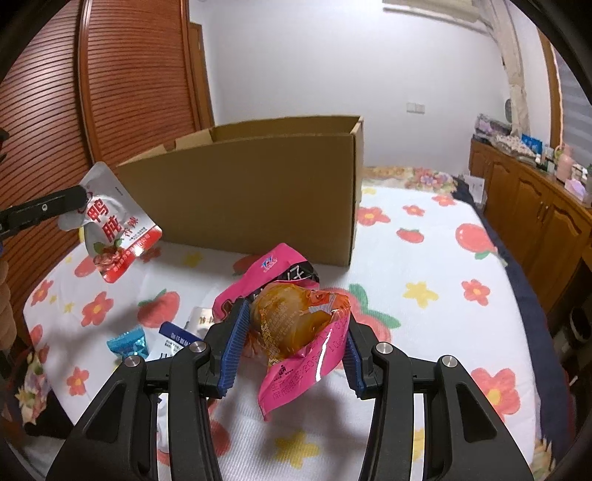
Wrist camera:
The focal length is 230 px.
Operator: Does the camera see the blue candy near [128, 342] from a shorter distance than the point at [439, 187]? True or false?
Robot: True.
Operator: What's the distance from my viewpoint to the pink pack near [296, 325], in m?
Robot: Roughly 0.088 meters.
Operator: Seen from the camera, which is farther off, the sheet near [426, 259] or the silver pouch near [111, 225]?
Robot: The farther one is the sheet.
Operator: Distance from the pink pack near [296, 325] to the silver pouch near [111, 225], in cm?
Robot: approx 17.0 centimeters
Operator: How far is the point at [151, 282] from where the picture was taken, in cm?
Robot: I'd estimate 21.9 centimeters.
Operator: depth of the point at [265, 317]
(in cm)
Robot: 9.8 centimeters or so.
